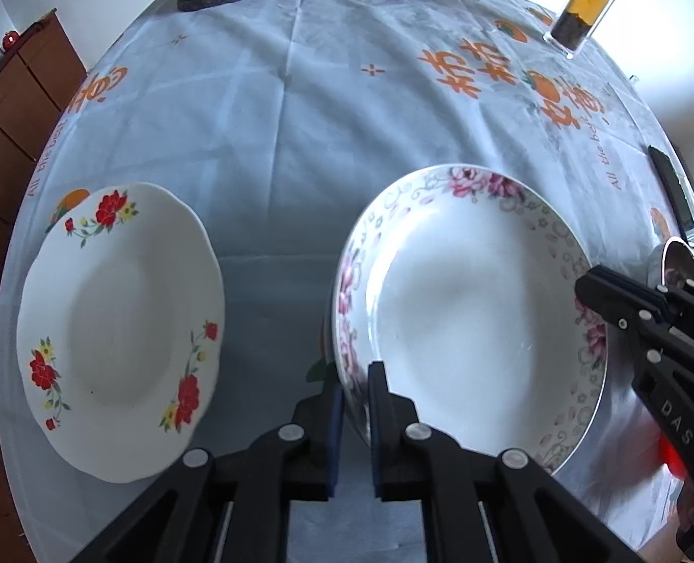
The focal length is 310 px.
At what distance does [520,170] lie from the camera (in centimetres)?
21.3

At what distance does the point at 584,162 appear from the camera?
0.751ft

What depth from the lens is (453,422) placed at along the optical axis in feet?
0.474

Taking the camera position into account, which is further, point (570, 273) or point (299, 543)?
point (570, 273)

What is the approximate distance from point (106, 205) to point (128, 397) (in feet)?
0.404

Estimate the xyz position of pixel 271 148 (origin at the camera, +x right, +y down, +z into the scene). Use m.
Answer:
(-0.053, -0.094, 0.201)

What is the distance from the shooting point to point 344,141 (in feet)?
0.677

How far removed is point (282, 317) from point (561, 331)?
170 millimetres

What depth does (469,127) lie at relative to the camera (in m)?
0.220

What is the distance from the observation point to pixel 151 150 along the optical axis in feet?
0.649

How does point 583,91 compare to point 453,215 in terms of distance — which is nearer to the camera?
point 453,215

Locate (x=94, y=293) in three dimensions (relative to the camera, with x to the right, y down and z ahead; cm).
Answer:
(-17.2, 0.6, 16.0)

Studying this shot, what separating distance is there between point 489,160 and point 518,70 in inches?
7.33

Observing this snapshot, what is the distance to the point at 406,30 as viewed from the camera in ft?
0.863

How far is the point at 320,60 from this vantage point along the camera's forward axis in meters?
0.234

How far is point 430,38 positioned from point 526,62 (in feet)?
0.437
